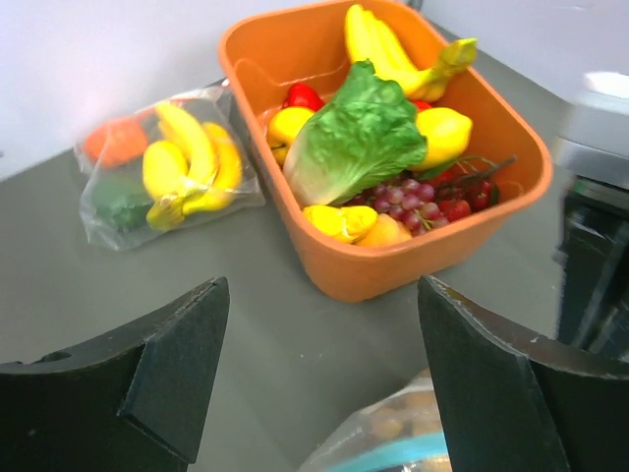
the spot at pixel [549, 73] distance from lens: 727 millimeters.
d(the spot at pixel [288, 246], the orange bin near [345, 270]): 155 millimeters.
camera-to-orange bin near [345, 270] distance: 372 millimeters.
